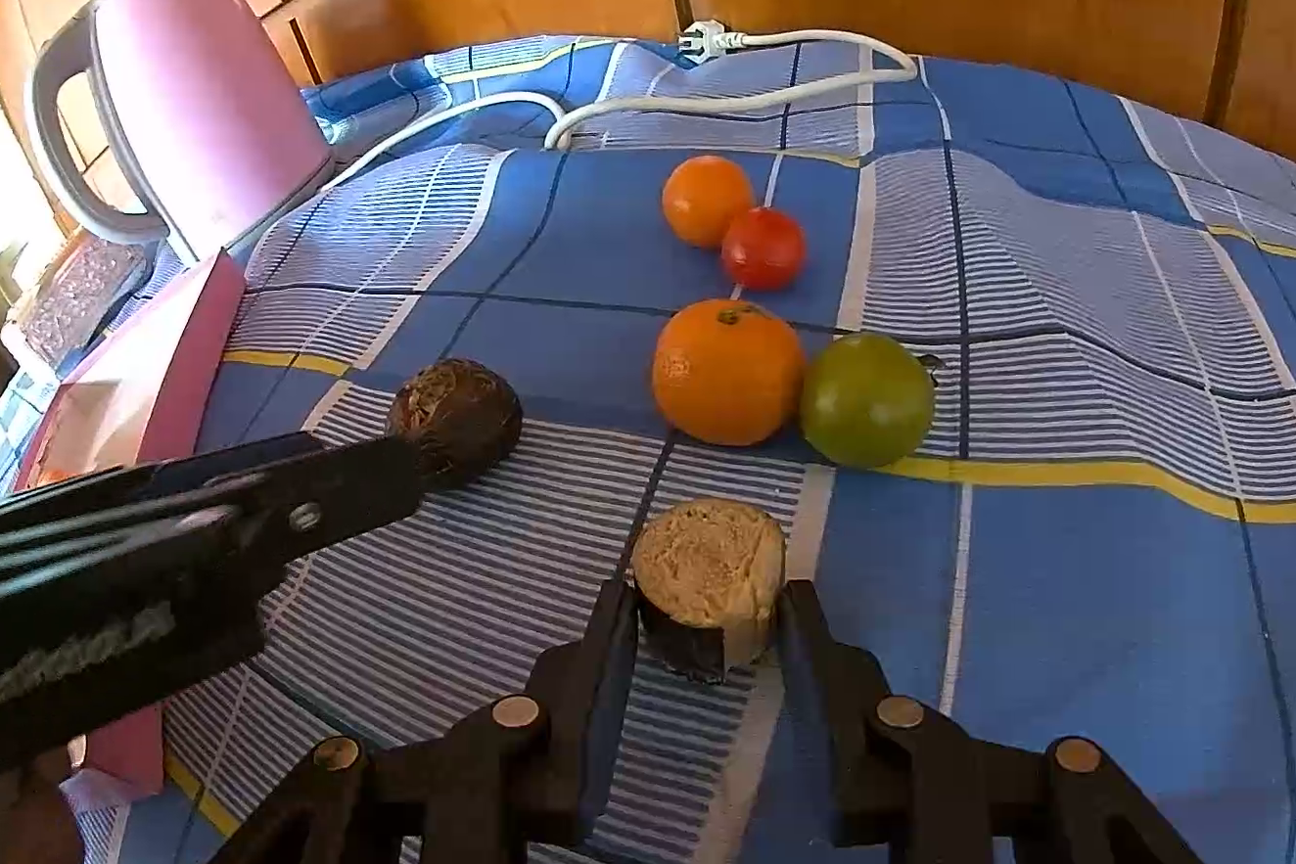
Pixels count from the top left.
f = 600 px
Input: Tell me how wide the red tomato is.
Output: Approx. 1.1 inches
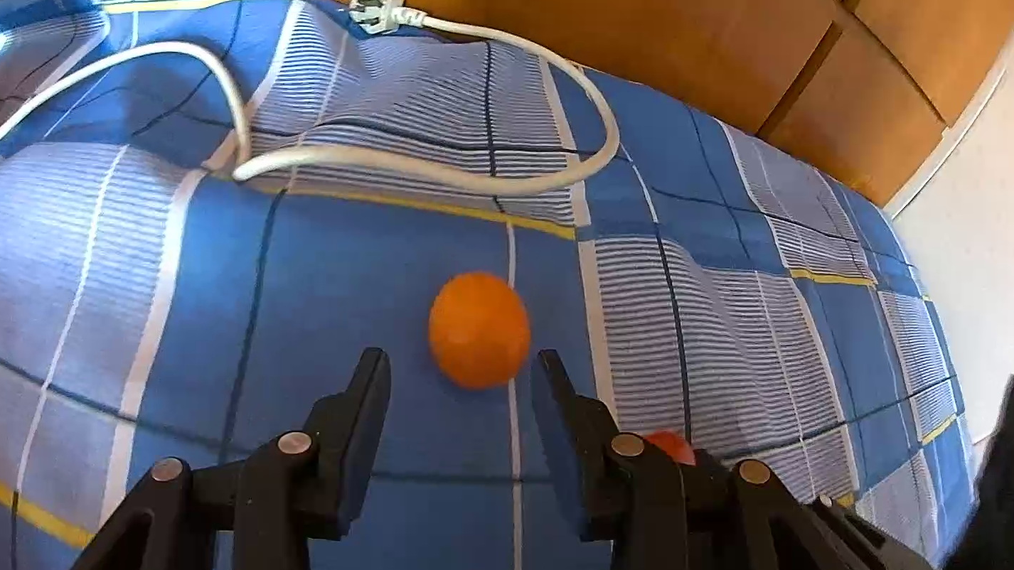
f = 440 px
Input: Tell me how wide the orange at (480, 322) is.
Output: Approx. 1.3 inches
